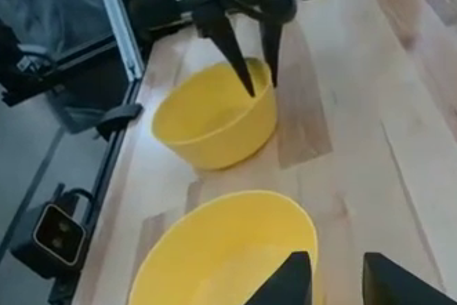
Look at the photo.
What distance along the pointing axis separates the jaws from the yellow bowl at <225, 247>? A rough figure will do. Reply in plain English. Depth-wise, along the approach, the yellow bowl at <225, 247> lies in front of the fingers by 18 cm.
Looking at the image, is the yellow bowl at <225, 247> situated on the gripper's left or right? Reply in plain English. Relative to my fingers, the yellow bowl at <225, 247> is on my left.
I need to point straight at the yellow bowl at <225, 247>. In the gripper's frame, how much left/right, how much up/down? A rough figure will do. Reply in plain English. The in-plane displacement from the gripper axis to the yellow bowl at <225, 247> amounts to 6 cm left and 9 cm down.
